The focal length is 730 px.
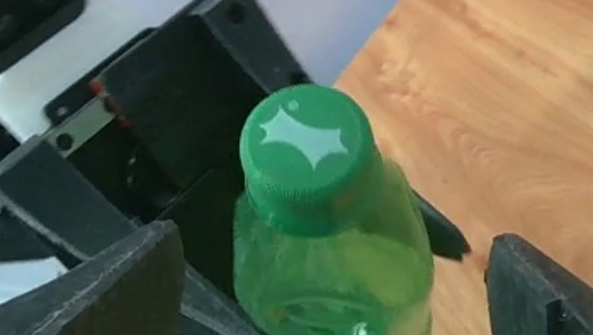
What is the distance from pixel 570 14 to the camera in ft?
1.807

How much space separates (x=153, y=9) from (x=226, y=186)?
0.511 meters

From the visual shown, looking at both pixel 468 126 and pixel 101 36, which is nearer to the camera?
pixel 101 36

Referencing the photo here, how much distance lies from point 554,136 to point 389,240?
36.5cm

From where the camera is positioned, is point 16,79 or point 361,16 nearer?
point 16,79

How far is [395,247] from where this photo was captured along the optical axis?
0.601 feet

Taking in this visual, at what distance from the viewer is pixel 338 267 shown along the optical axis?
179 mm

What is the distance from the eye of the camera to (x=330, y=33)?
79.3 centimetres

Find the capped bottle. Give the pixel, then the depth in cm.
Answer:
(337, 261), 17.8 cm

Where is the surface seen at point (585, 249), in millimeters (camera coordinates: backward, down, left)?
(-443, 51, -181)

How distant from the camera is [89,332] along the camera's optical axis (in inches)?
4.07

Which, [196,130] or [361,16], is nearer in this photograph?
[196,130]

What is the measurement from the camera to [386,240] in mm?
180

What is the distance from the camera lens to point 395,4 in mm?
798

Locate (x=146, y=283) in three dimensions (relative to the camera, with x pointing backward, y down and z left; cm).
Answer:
(-13.0, 2.0, 2.5)

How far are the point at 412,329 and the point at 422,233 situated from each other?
31mm

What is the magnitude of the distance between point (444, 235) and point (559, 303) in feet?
0.458

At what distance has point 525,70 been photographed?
56.2 centimetres
